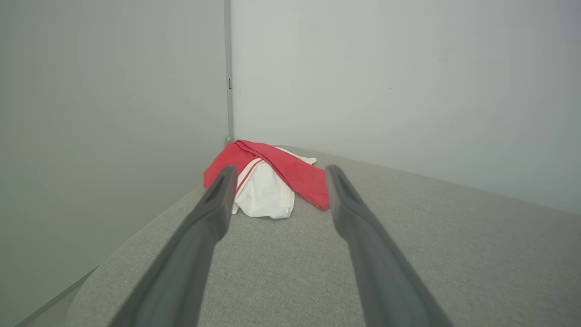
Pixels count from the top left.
From the camera, how far is pixel (258, 65)? Measure in inches. 30.6 inches
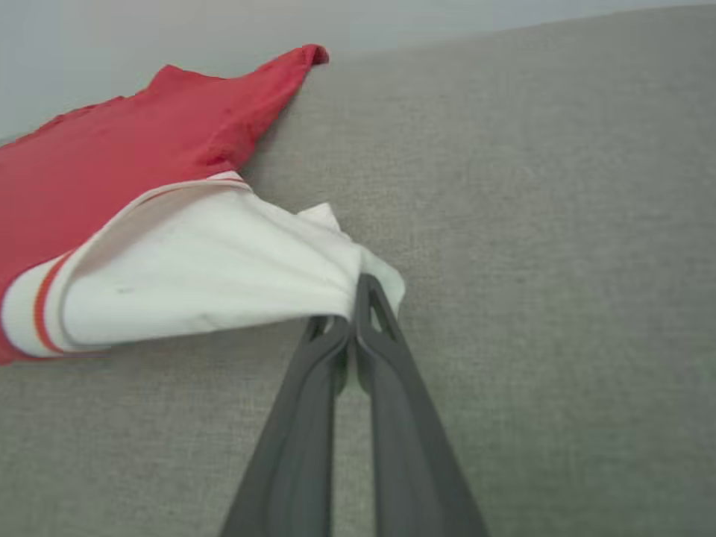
From the camera, how far is pixel (585, 274)? Measure in inches. 6.3 inches
